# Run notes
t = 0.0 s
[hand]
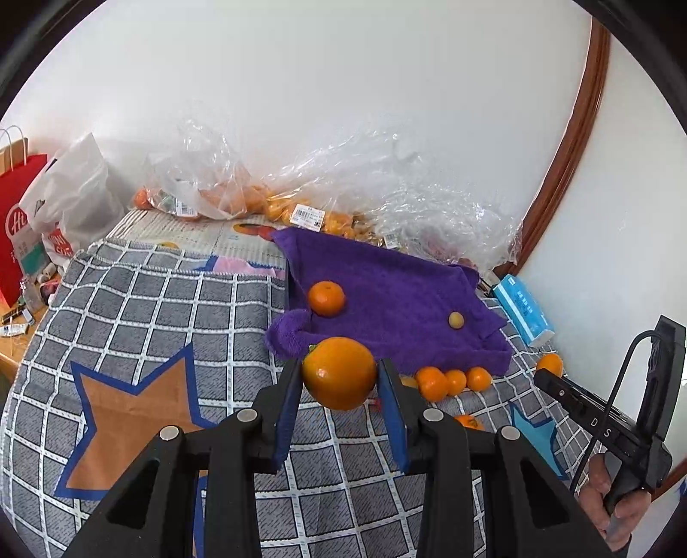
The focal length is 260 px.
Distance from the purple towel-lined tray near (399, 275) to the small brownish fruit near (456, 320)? 0.123 meters.
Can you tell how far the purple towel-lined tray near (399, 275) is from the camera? 0.435 meters.
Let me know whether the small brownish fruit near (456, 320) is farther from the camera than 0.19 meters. Yes.
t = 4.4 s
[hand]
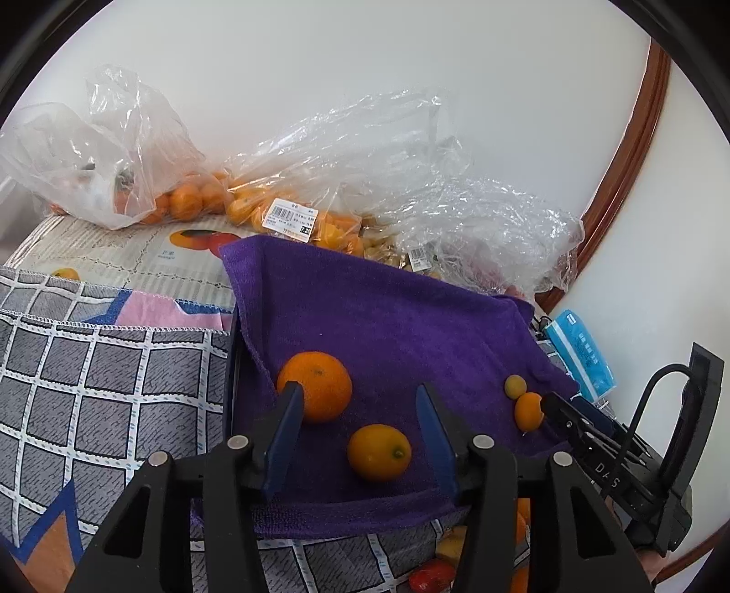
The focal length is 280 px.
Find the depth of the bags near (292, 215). 0.278 meters.
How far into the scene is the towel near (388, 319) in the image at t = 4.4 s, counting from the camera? 0.258 meters.
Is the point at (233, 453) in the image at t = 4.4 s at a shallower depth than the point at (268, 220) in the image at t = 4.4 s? Yes.
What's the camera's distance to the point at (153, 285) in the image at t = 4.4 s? 0.172 meters.
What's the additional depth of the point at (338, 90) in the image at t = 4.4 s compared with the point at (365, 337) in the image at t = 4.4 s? 0.040 meters.
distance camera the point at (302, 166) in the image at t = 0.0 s 0.411 meters.
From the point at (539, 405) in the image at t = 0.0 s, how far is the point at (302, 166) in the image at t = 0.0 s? 0.547 meters.
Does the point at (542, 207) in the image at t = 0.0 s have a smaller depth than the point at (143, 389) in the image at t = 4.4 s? No.
